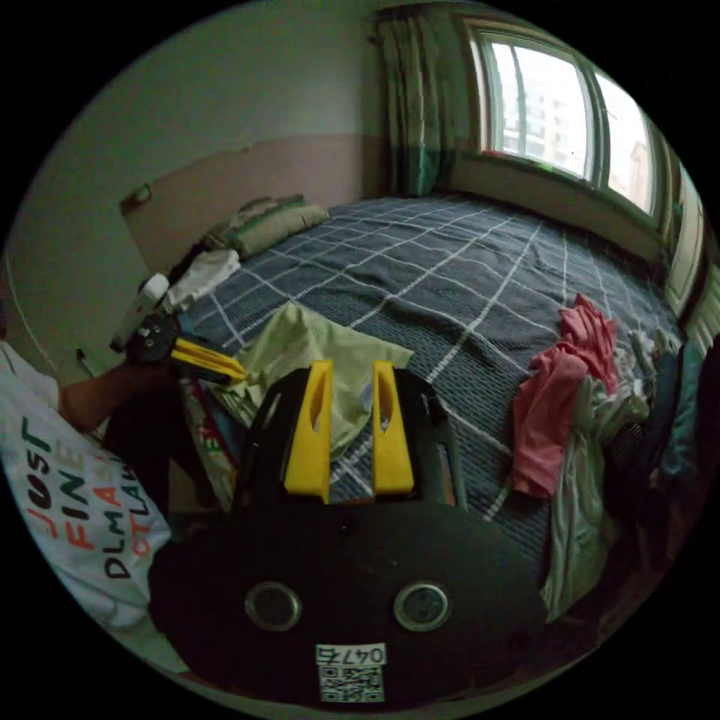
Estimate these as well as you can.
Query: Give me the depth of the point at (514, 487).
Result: Around 25.2 cm.
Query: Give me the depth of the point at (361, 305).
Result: Around 58.3 cm.
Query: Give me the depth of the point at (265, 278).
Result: Around 77.1 cm.
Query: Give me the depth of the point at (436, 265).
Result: Around 69.9 cm.
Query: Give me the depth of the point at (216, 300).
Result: Around 71.5 cm.
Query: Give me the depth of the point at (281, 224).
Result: Around 100.7 cm.
